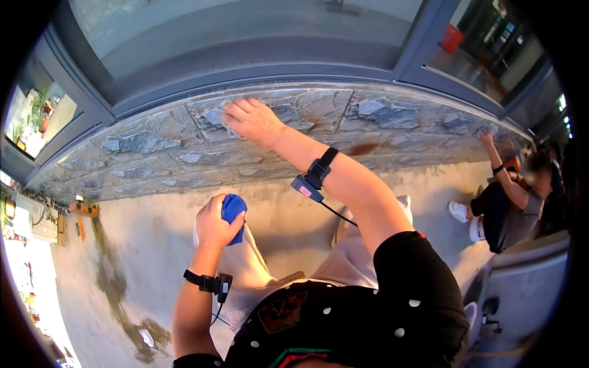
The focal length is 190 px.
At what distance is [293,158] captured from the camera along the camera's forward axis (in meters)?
0.376

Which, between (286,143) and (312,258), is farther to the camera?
(312,258)

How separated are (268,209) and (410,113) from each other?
73.8cm

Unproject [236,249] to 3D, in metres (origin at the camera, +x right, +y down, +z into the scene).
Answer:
(-0.128, 0.157, 0.439)

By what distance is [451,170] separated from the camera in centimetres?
104.1

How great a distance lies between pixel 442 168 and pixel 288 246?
3.982 feet

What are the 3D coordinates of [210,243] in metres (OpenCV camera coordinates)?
(-0.172, 0.127, 0.379)

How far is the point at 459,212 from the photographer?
92.0 centimetres

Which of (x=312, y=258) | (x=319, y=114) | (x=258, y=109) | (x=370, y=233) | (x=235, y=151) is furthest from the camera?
(x=312, y=258)

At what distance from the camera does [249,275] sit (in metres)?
0.437

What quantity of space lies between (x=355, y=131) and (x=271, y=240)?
1.995 ft

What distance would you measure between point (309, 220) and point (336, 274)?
42.6 centimetres

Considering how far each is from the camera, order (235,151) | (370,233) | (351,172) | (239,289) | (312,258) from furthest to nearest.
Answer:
(312,258) → (235,151) → (239,289) → (351,172) → (370,233)

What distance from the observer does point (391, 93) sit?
400 millimetres

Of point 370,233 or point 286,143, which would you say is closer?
point 370,233

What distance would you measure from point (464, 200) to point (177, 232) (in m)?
1.977

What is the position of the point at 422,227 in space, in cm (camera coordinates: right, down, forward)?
(82.7, 25.5, 92.8)

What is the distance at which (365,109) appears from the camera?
1.517 feet

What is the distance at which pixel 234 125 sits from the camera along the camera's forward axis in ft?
1.237

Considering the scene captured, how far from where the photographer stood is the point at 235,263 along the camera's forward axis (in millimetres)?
428

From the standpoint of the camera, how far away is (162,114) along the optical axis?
362 mm

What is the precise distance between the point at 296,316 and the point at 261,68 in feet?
1.565
